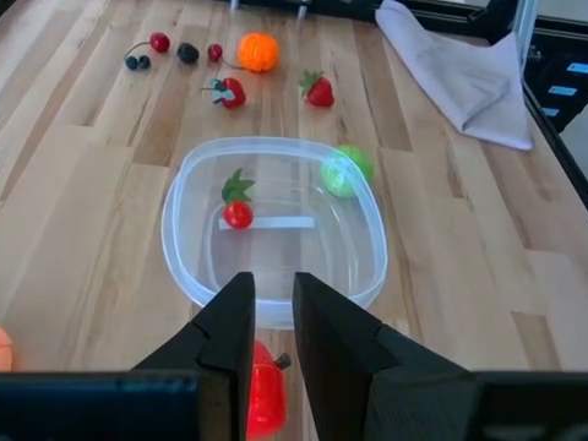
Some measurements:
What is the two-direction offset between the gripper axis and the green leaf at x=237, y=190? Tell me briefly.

It's 0.7 inches left and 1.7 inches down.

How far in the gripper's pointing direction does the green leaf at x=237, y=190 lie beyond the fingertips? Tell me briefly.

10.5 inches.

